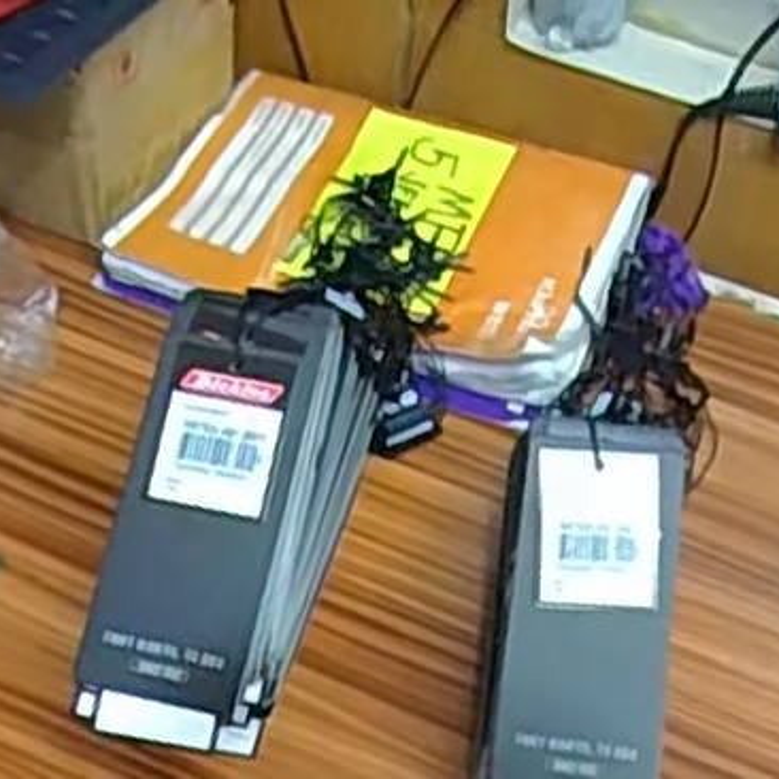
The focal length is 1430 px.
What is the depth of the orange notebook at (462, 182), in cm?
62.8
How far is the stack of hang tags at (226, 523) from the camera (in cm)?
45.9
